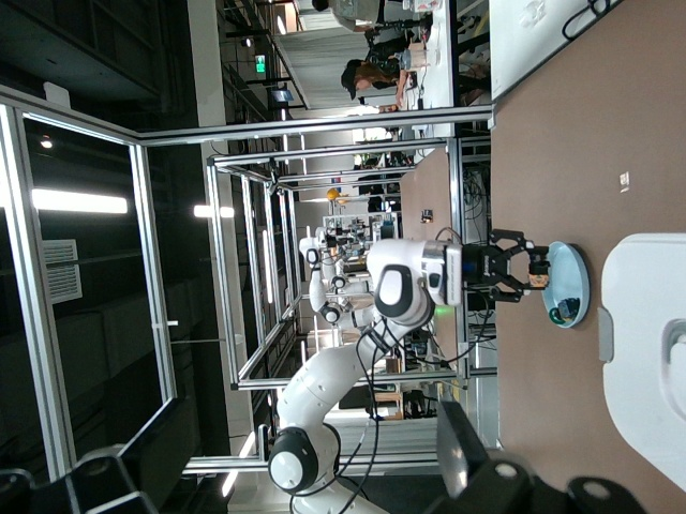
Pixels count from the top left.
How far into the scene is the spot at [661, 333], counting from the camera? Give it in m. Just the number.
0.395
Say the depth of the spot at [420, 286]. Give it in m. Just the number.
0.649
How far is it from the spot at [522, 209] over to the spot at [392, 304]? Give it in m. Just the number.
0.672
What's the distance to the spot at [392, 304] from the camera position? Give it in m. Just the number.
0.647
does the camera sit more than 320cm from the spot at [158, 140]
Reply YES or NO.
NO
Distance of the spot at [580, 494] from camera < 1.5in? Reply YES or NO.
NO
